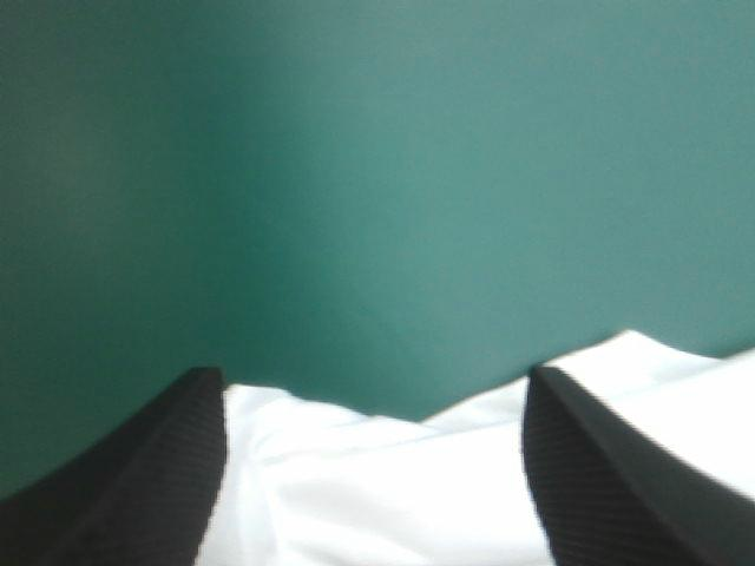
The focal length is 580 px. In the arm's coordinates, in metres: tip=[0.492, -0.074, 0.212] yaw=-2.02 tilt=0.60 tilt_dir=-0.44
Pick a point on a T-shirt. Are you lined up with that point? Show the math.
T-shirt: at (378, 484)
Where the gripper would land if lowered straight down: (382, 399)
Error right in the image ≈ -0.004 m
Error up in the image ≈ -0.034 m
Image right, in the arm's axes = (cos(yaw), sin(yaw)) = (cos(-2.02), sin(-2.02)) = (-0.434, -0.901)
Image up, in the arm's axes = (-sin(yaw), cos(yaw)) = (0.901, -0.434)
Move = error right * image right + error up * image up = -0.004 * (-0.434, -0.901) + (-0.034) * (0.901, -0.434) = (-0.029, 0.018) m
New position = tip + move = (0.492, -0.074) + (-0.029, 0.018) = (0.463, -0.056) m
Length of the move = sqrt((-0.029)^2 + 0.018^2) = 0.034 m
Lined up (within 0.02 m)? 0.034 >= 0.02, so no
